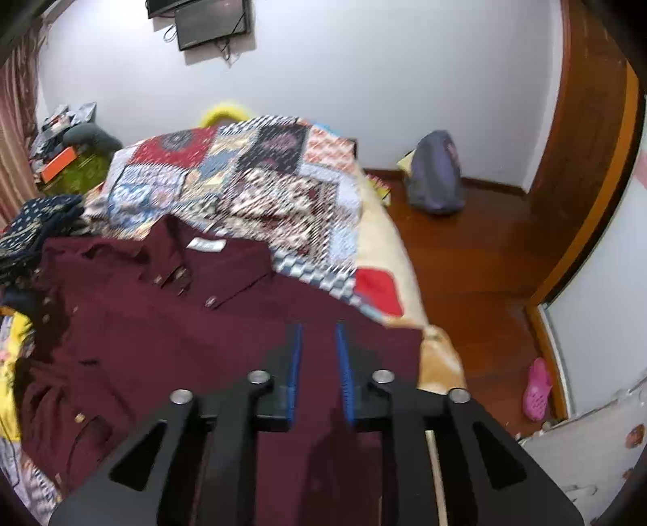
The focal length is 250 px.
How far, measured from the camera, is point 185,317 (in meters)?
0.26

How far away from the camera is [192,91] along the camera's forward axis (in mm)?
1019

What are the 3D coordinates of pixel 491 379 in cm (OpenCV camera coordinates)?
(61.2, 38.8, 64.3)

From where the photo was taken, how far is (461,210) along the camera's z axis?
1222 millimetres

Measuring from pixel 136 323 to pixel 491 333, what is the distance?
1040 millimetres

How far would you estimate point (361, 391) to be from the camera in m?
0.07

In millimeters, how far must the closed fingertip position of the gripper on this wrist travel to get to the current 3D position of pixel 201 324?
180

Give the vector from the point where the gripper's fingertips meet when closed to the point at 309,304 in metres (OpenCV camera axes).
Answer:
(-0.009, 0.008, 0.175)

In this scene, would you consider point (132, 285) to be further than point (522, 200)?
No

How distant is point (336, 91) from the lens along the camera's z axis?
1.06m

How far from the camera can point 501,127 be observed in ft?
3.44

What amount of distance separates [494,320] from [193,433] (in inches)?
41.59

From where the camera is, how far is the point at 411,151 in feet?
4.23

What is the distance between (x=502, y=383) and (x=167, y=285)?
0.99m

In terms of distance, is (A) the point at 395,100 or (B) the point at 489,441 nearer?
(B) the point at 489,441

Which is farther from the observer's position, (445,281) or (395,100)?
(395,100)

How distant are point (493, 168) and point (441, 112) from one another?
1.862 ft

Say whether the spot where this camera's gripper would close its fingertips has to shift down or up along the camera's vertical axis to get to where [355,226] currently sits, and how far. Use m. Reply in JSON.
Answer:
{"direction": "up", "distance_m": 0.112}

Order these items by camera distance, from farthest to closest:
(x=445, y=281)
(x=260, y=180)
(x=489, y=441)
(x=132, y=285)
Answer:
(x=445, y=281), (x=260, y=180), (x=132, y=285), (x=489, y=441)

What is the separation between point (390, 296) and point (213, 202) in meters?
0.37

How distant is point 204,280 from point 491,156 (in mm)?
1753

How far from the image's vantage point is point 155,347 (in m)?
0.23

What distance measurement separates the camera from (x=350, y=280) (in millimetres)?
391

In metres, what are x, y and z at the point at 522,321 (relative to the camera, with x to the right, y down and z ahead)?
(0.864, 0.226, 0.760)

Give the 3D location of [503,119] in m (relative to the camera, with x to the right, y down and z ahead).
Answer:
(1.161, -0.916, 1.003)

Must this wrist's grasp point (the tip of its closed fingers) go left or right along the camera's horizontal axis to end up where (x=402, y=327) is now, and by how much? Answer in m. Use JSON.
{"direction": "right", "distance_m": 0.095}

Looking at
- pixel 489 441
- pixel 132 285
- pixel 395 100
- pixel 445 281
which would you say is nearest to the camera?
pixel 489 441
